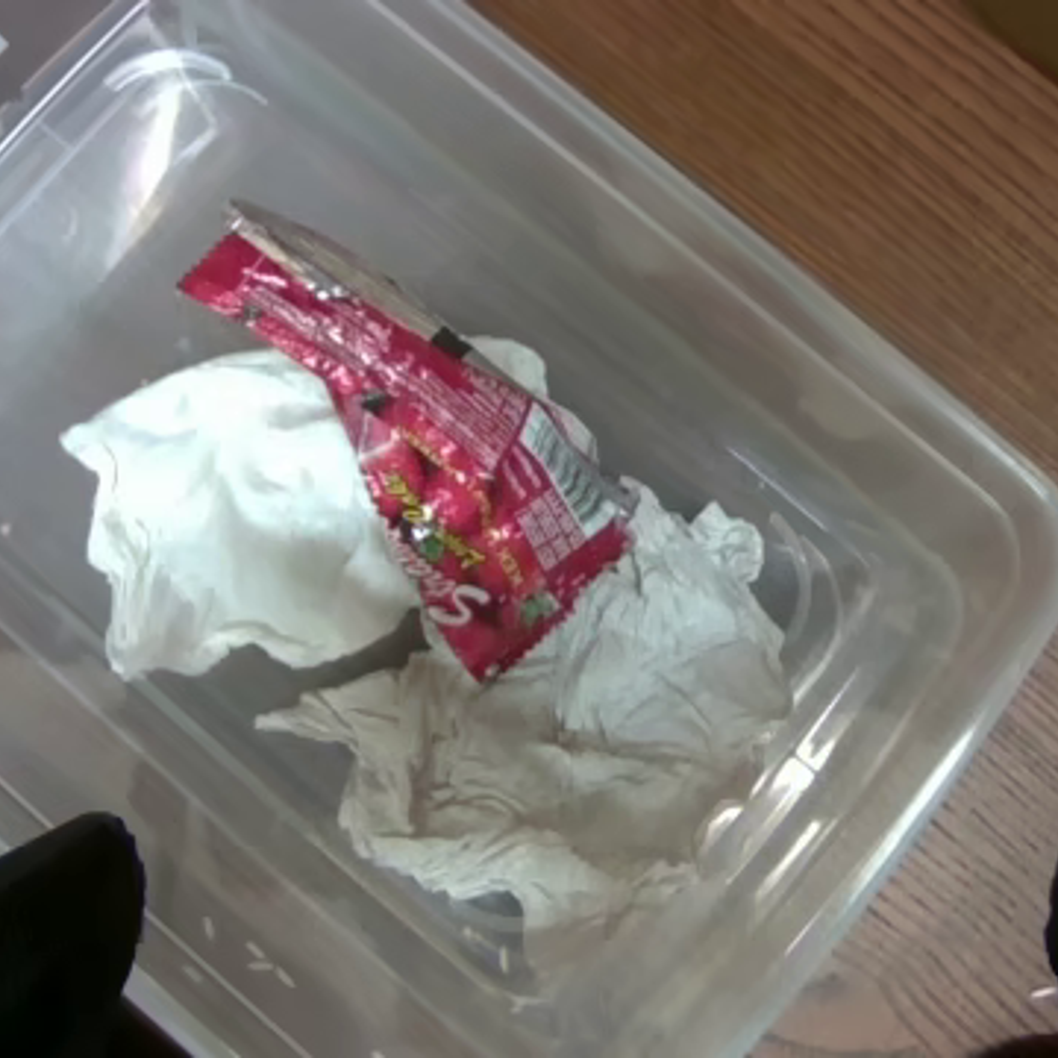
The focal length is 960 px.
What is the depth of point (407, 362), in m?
0.243
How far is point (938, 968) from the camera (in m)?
0.275
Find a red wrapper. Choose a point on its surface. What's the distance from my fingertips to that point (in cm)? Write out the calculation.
Where the fingertips would meet: at (589, 870), depth ≈ 9.5 cm
Red wrapper: at (495, 501), depth ≈ 24.7 cm
Ahead = object depth - fingertip depth = 24.7 - 9.5 = 15.2 cm
Right of the fingertips ≈ -2.6 cm
Down from the fingertips ≈ -4.2 cm
Distance = √(ahead² + right² + down²) = √(15.2² + (-2.6)² + (-4.2)²) = 16.0 cm
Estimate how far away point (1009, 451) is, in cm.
18.2
